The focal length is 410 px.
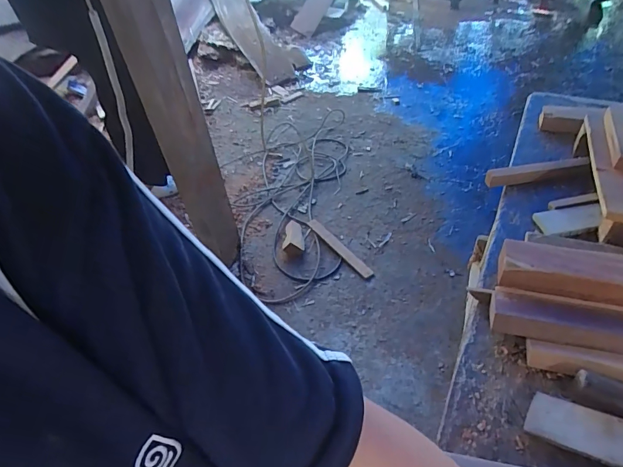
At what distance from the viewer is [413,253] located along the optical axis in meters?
1.545

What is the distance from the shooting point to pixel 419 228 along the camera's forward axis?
1.645 metres

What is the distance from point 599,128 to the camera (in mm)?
686

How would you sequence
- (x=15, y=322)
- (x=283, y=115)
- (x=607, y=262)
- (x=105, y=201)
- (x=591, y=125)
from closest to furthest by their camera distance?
(x=15, y=322) < (x=105, y=201) < (x=607, y=262) < (x=591, y=125) < (x=283, y=115)

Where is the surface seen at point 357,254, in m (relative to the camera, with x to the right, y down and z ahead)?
(0.180, 0.082, 1.554)

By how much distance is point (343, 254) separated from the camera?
1.555 metres

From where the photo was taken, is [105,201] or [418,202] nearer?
[105,201]

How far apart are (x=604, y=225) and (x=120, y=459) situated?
2.144ft

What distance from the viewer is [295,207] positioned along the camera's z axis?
1.792 m

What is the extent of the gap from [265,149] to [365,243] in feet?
2.820

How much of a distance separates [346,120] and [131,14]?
1.492 metres

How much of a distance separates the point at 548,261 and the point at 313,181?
1395mm

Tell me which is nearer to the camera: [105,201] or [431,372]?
[105,201]

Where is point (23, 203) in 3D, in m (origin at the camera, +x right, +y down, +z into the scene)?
(-0.100, -0.010, 0.152)

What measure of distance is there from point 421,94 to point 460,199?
45.91 inches

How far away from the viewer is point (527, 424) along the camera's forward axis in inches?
15.55

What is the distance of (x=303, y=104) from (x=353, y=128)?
0.497 meters

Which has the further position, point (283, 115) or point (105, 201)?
point (283, 115)

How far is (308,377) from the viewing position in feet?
0.738

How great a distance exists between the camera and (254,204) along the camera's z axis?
1.840 m

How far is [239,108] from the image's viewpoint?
2.554 metres

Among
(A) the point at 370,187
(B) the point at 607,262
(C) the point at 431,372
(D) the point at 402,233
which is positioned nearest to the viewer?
(B) the point at 607,262

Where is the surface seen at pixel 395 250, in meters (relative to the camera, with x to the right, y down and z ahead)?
(0.323, 0.066, 1.548)
